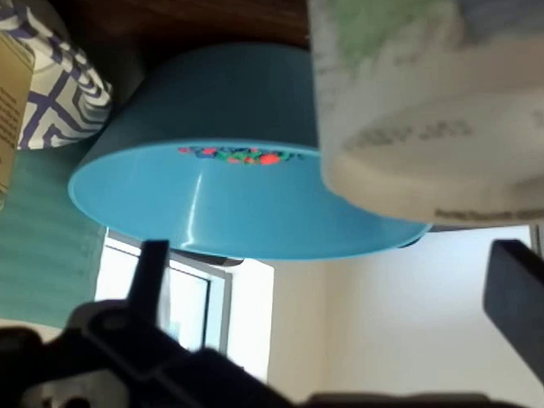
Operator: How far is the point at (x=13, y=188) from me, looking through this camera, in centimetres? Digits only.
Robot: 30
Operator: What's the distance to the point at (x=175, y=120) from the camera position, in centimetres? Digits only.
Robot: 22
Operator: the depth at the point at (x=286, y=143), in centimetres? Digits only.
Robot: 21
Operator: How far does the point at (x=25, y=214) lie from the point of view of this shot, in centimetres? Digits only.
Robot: 30
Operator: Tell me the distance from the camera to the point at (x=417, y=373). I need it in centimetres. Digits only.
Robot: 140
